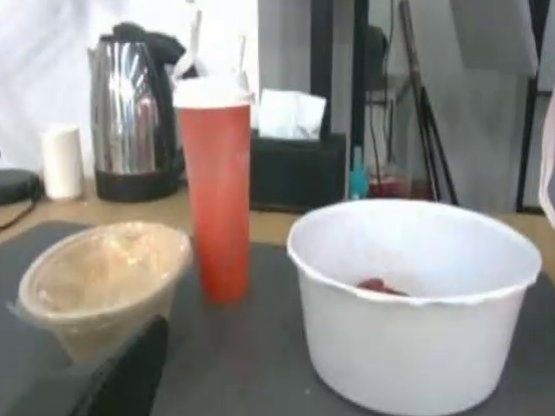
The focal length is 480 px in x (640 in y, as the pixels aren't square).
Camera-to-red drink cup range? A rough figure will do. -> 527 mm
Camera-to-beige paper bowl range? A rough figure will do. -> 530 mm
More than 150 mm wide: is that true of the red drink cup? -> No
